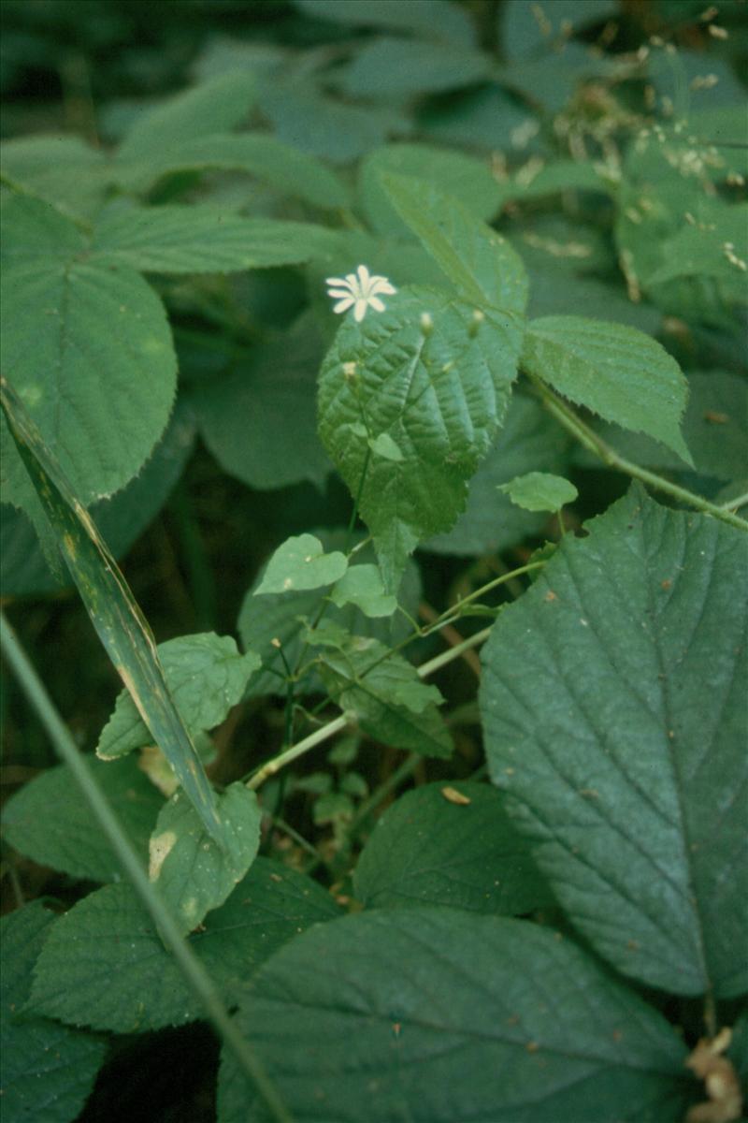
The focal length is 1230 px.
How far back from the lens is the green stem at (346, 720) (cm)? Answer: 32.8
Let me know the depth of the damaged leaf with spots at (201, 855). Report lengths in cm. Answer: 29.4
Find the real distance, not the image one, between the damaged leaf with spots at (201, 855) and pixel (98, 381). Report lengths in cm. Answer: 13.9
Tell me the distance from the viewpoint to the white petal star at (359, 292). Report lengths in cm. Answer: 31.2
